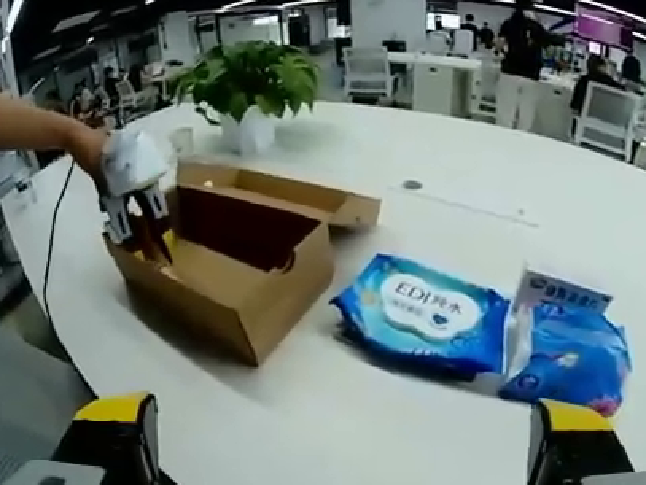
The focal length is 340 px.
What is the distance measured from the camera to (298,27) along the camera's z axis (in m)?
4.99

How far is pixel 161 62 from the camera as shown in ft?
16.11

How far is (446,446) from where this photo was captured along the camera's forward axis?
0.24 metres

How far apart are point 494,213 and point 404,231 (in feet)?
0.58

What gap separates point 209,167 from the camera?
56.8 centimetres

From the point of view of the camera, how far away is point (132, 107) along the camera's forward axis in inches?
179.35

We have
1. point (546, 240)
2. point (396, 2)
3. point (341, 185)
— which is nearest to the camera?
point (546, 240)

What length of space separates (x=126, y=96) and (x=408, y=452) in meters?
6.03

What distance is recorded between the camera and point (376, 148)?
2.659ft

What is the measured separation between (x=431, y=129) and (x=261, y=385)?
2.845ft

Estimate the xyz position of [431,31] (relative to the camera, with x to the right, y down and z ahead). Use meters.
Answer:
(1.736, -3.486, 4.527)

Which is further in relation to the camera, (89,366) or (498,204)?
(498,204)

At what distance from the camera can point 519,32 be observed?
6.389 ft

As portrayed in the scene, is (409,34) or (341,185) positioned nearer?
(341,185)

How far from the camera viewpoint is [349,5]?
4.65 meters

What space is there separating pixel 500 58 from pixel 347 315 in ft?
9.49

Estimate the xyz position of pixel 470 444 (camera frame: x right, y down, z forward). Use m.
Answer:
(0.127, 0.178, 0.237)

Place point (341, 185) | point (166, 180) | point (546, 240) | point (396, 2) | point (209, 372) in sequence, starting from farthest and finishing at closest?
point (396, 2) > point (166, 180) > point (341, 185) > point (546, 240) > point (209, 372)

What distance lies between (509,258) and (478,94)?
2.89 metres

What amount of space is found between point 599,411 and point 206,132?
48.62 inches

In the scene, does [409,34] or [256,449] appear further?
[409,34]

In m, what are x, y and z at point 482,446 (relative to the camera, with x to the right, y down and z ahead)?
(0.138, 0.180, 0.233)

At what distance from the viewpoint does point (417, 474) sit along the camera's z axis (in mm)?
223
